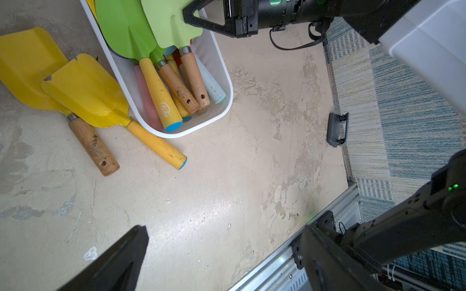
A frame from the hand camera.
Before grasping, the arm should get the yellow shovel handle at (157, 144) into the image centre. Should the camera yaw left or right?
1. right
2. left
2
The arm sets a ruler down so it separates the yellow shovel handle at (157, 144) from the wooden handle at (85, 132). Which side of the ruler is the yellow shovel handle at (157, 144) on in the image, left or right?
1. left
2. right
2
